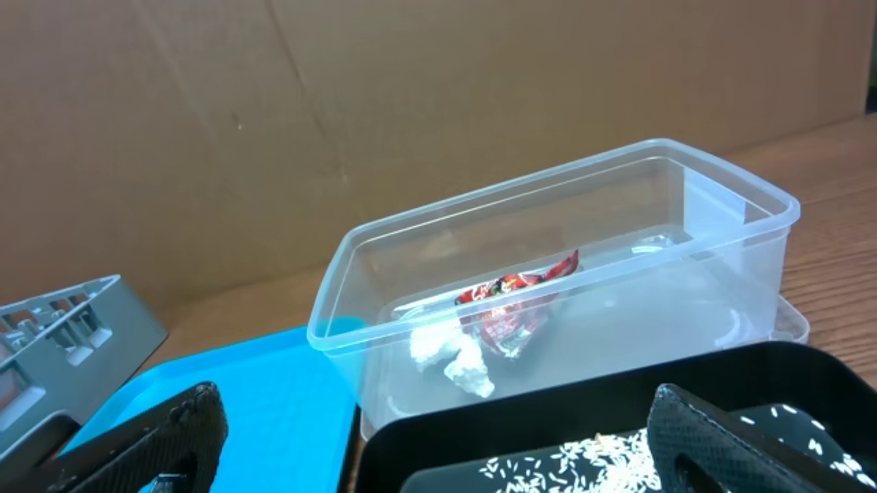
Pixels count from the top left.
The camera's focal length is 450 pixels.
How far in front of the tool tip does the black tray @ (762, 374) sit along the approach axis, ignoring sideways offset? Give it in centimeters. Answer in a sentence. Ignoring sideways offset, the black tray @ (762, 374) is ahead of the fingertips along the gripper's axis by 13.3 cm.
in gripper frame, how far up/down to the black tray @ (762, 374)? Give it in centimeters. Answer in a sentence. For the arm to point straight at the black tray @ (762, 374), its up/down shift in the gripper's own frame is 10.5 cm down.
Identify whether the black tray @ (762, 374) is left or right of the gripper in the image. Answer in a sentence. Relative to my fingers, the black tray @ (762, 374) is on my right.
